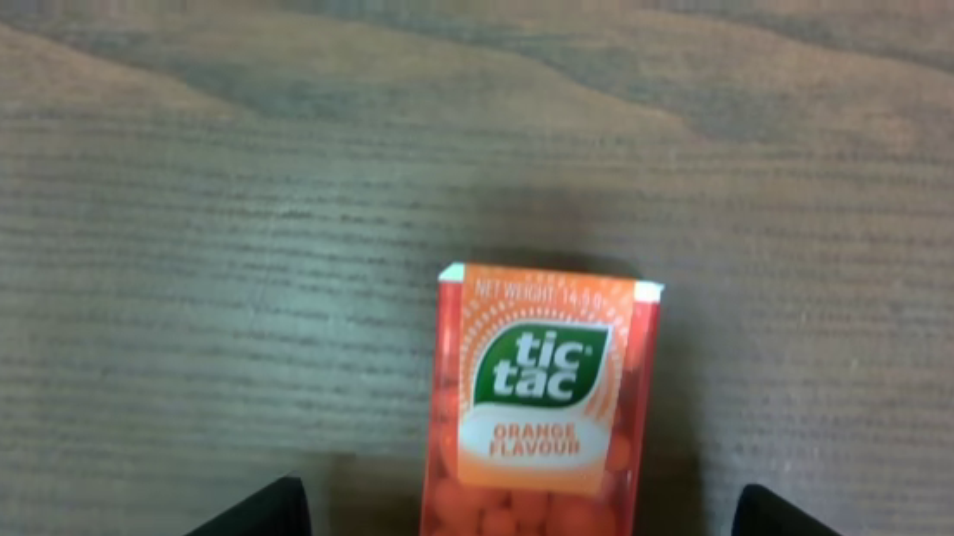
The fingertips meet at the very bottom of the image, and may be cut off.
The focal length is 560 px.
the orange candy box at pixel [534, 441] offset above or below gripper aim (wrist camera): up: 1.6 centimetres
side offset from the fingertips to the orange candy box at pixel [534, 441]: right: 0.4 centimetres
